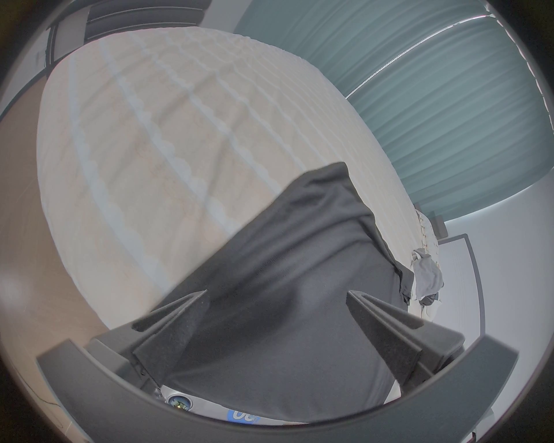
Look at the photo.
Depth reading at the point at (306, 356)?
Around 136 millimetres
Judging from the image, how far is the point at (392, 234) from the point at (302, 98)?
Around 484 millimetres
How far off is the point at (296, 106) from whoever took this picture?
Around 294 millimetres
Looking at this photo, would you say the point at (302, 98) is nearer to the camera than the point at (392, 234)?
Yes
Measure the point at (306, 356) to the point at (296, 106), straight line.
Around 452 millimetres
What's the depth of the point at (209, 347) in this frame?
Around 95 millimetres
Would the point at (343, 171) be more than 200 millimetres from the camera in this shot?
Yes
